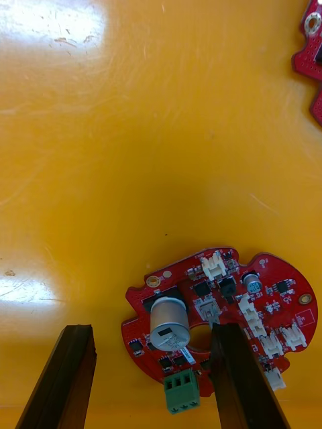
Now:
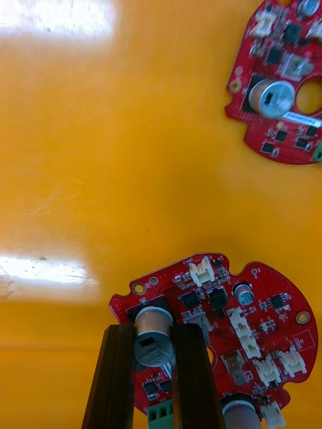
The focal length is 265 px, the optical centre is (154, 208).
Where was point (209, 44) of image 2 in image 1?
out of view
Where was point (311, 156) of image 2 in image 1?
out of view
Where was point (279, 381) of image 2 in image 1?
moved
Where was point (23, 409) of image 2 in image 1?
out of view
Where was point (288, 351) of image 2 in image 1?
moved
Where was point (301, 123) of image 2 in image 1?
out of view
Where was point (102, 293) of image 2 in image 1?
hidden
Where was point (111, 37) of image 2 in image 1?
out of view
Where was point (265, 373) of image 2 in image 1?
moved
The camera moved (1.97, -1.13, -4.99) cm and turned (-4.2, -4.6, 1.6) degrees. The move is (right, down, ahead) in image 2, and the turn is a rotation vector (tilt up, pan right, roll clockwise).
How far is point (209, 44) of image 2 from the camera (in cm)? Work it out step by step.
Match in image 1: out of view, so can't triangulate
Depth ~ 12.9 cm
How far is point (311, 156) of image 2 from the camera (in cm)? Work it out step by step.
Match in image 1: out of view, so can't triangulate
Depth ~ 15.2 cm
